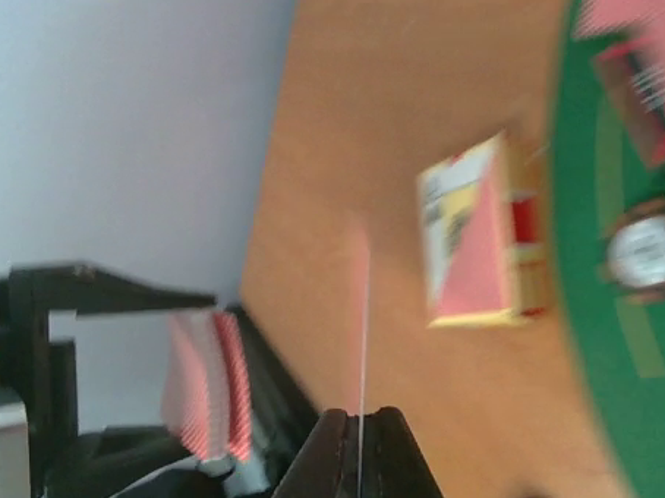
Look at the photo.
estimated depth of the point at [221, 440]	25 centimetres.
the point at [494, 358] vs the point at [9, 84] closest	The point at [494, 358].
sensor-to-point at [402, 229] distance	39 centimetres.
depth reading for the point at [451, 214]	31 centimetres.
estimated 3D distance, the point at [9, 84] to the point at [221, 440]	45 centimetres.
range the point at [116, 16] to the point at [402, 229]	36 centimetres.
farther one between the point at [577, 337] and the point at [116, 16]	The point at [116, 16].
